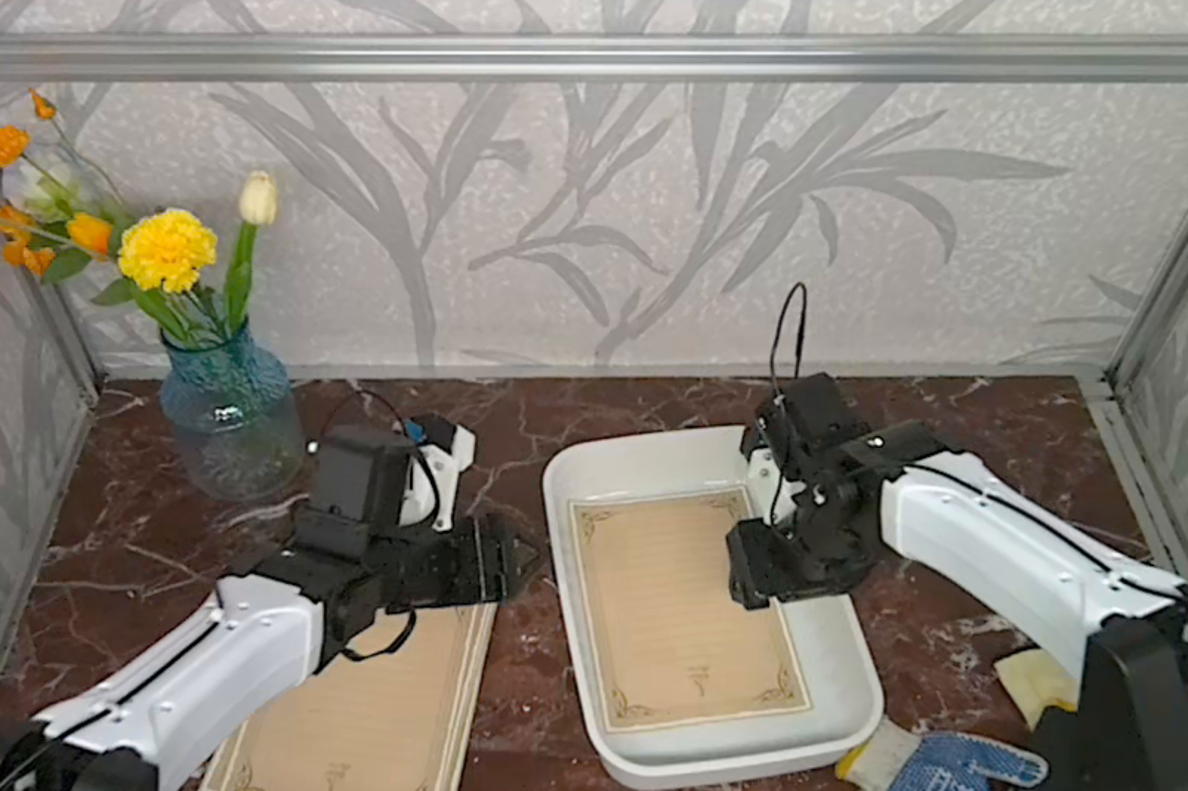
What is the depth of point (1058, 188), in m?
1.097
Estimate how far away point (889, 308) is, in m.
1.219
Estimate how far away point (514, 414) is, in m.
1.206
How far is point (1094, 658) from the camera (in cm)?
51.7
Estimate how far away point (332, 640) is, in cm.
66.3
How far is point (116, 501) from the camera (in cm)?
112.4
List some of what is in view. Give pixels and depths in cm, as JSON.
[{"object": "yellow orange flower bouquet", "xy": [51, 204], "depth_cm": 101.7}, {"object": "blue glass vase", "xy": [228, 408], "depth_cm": 103.8}, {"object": "blue dotted work glove", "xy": [940, 790], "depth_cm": 91.7}]
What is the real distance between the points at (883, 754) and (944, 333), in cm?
53.5
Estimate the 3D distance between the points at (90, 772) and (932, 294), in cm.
101.8
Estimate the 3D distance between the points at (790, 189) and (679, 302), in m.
0.179
